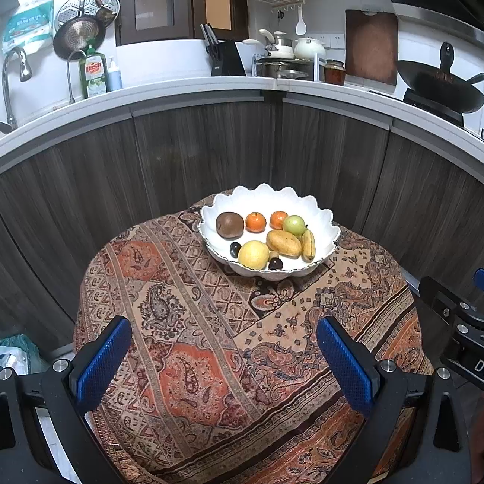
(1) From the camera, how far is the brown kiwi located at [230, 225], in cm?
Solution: 46.5 centimetres
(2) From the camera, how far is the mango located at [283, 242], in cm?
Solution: 43.6 centimetres
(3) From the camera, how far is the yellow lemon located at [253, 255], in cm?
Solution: 39.3 centimetres
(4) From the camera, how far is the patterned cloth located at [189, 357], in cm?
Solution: 30.7 centimetres
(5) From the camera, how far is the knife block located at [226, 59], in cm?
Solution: 80.7 centimetres
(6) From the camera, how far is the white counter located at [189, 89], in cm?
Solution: 44.7 centimetres
